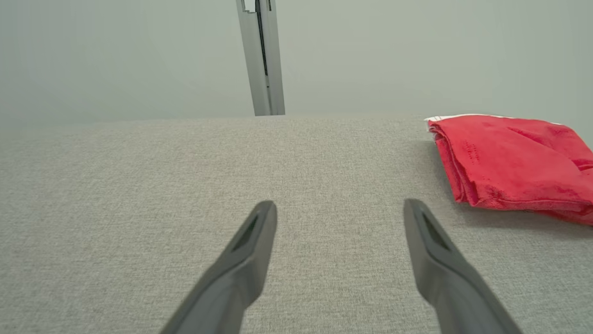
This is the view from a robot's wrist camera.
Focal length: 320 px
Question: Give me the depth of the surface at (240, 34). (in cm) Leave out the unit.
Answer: 68.7

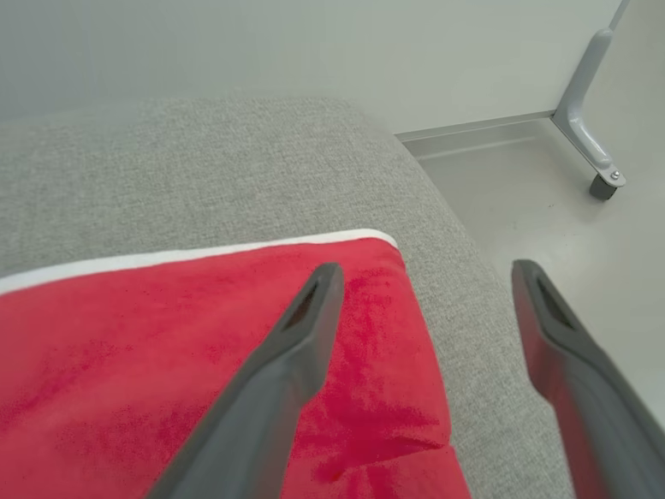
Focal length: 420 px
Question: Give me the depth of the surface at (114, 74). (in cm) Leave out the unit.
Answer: 51.2

